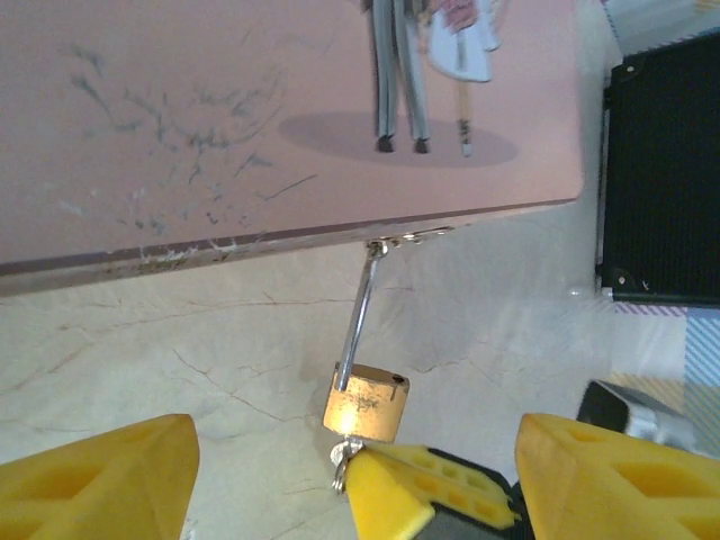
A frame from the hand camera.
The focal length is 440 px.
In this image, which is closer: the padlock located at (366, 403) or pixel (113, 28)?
pixel (113, 28)

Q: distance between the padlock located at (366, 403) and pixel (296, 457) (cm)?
5.0

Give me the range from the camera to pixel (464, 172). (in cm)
12.8

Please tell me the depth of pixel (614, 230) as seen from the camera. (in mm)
515

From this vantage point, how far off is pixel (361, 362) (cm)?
22.5

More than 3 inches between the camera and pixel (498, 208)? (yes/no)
Yes.

